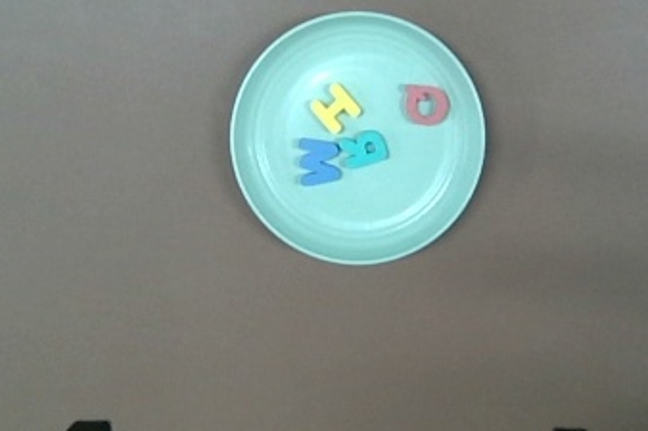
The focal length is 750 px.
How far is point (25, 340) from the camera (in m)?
0.64
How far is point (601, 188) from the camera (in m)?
0.62
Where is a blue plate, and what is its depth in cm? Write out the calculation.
Position in the image: (359, 119)
Opposite edges: (231, 137), (484, 137)
Size in pixels = 484 − 231 = 253 px
Real size ≈ 19.9 cm
Distance from the camera = focal length × real size ÷ size in pixels = 750 × 19.9 ÷ 253 = 59.0 cm
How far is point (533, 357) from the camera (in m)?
0.65
